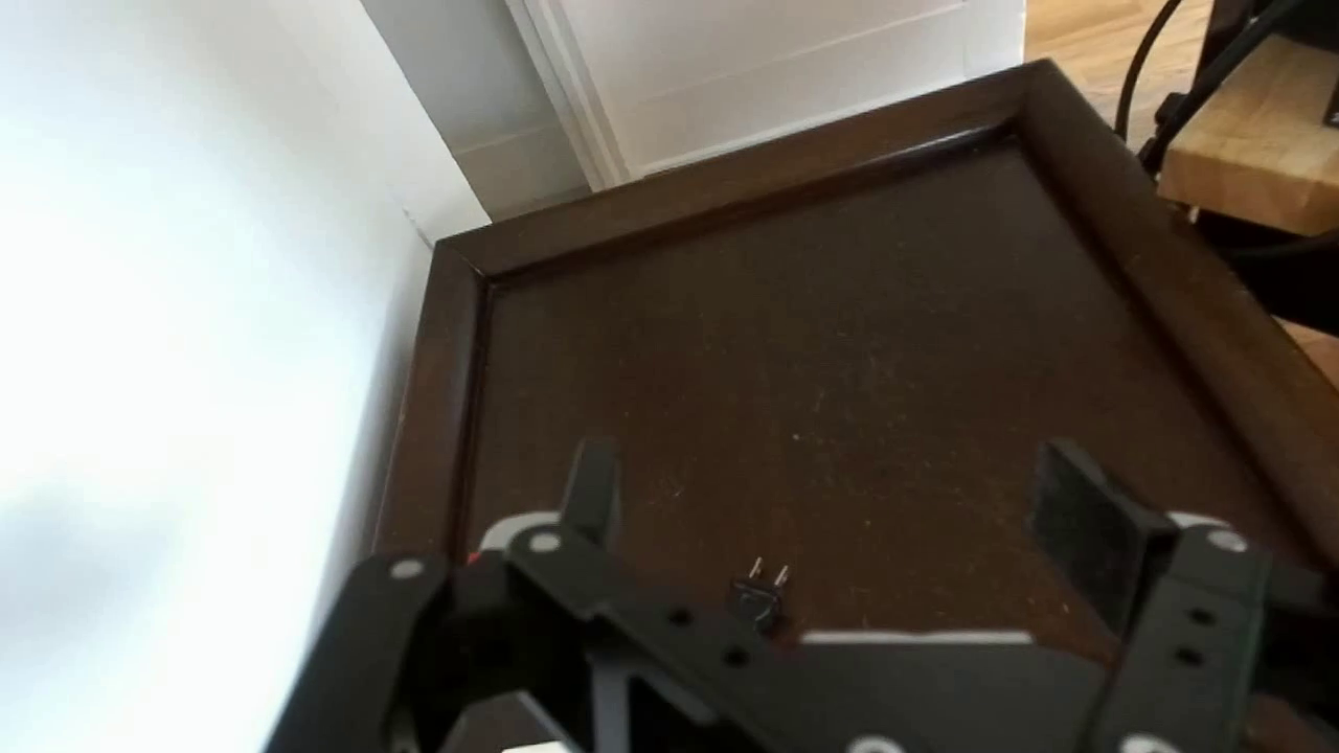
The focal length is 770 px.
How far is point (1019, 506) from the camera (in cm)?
33.9
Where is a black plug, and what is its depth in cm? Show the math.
Position in the image: (755, 594)
Edge pixels: (730, 591), (781, 599)
Apparent span = √((781 − 730)² + (599 − 591)²) = 52 px
Actual span ≈ 2.2 cm
Depth = focal length × actual span / apparent span = 770 × 2.2 / 52 = 32.6 cm
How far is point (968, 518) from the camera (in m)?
0.342
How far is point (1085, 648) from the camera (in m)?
0.296
